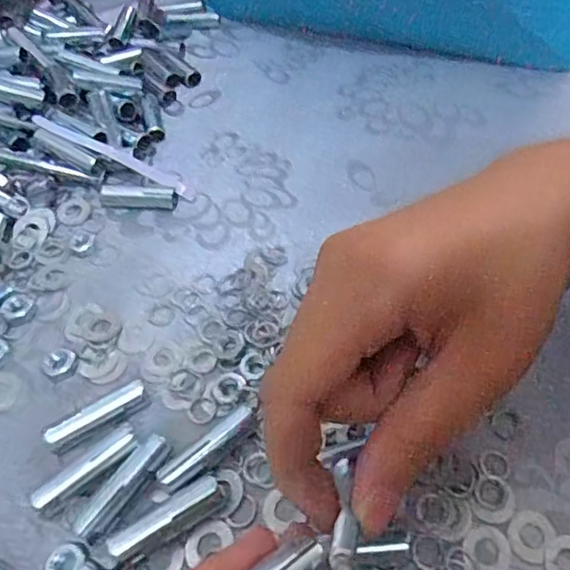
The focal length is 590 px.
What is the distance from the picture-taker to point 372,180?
32.3 centimetres

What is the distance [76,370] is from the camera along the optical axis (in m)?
0.27

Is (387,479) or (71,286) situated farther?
(71,286)

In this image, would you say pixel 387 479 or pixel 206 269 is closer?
pixel 387 479

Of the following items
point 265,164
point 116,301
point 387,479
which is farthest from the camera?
point 265,164

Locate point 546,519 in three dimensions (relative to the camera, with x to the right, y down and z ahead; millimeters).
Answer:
(93, 82, 212)

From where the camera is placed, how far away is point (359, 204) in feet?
1.03

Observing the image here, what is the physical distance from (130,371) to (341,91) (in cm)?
22.2

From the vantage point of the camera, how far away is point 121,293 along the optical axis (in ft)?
0.95

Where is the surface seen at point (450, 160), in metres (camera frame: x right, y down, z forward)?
(0.096, -0.073, 0.328)

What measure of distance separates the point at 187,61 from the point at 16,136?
125 mm

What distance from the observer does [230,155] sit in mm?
345

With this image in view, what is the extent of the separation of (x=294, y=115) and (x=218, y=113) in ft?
0.16

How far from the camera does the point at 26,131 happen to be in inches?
13.53

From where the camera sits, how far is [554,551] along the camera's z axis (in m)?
0.21

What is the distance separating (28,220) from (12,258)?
23 millimetres

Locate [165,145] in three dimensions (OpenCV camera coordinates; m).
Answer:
(-0.071, -0.085, 0.355)

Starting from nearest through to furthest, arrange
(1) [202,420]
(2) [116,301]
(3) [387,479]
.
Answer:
(3) [387,479], (1) [202,420], (2) [116,301]

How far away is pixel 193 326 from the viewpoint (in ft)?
0.90

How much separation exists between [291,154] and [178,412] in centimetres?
16.0

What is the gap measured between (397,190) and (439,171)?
29mm

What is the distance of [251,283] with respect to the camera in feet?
0.93

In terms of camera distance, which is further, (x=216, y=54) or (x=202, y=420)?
(x=216, y=54)
